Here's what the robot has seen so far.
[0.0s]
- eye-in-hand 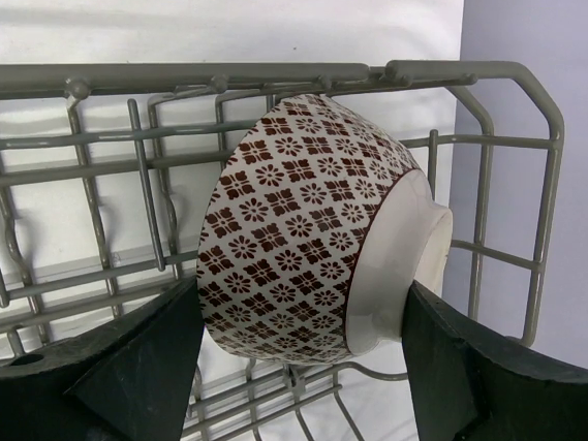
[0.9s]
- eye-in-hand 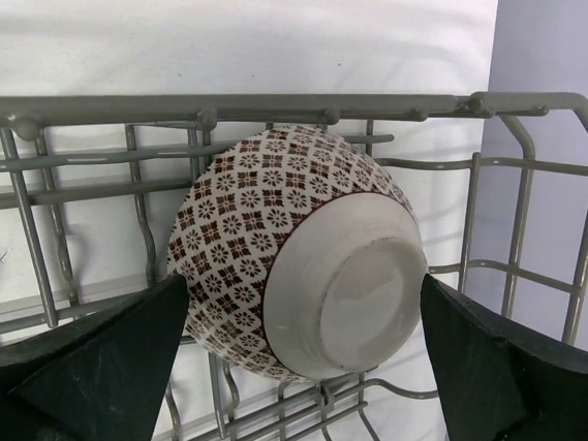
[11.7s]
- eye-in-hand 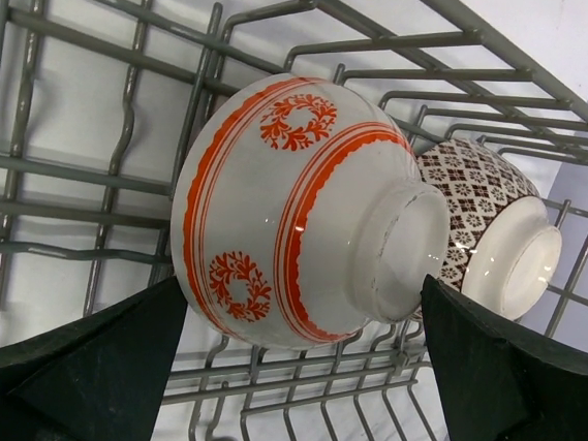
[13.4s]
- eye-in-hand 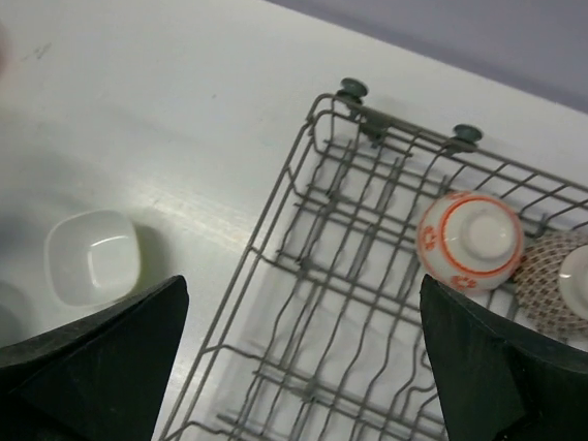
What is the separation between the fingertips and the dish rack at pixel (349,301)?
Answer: Around 31.0 cm, I'd say.
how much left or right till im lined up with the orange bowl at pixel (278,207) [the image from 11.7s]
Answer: For the orange bowl at pixel (278,207): 0.5 cm left.
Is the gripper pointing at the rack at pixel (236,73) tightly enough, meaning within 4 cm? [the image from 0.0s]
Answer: No
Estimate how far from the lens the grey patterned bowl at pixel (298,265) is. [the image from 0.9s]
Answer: About 13.4 cm from the camera.
